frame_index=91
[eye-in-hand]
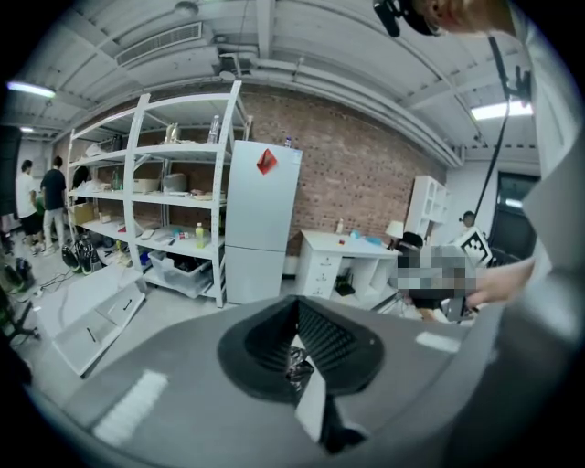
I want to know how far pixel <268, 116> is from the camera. approximately 1.45 metres
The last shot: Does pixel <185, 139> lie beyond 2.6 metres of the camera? no
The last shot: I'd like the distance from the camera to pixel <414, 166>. approximately 2.05 metres
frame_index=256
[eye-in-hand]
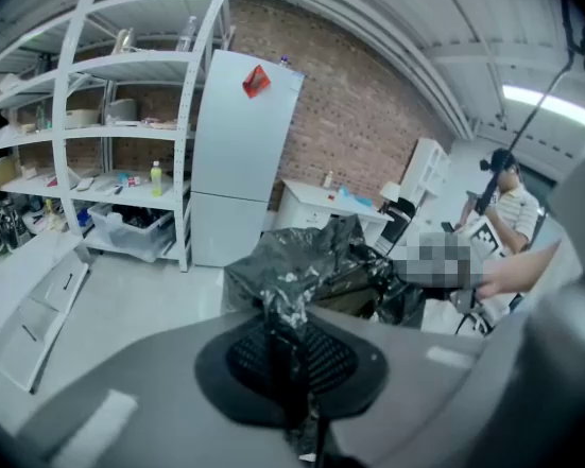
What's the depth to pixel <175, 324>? approximately 0.85 metres
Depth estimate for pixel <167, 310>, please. approximately 0.89 metres
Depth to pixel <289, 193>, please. approximately 1.54 metres
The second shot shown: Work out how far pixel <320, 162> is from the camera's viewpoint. approximately 1.77 metres
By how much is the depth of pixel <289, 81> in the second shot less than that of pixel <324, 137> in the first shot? 0.92 metres
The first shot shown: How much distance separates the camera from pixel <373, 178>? approximately 1.93 metres
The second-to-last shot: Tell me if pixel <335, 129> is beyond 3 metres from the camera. no
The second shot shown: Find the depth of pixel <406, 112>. approximately 1.68 metres
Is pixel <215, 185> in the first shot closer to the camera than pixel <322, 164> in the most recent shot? yes
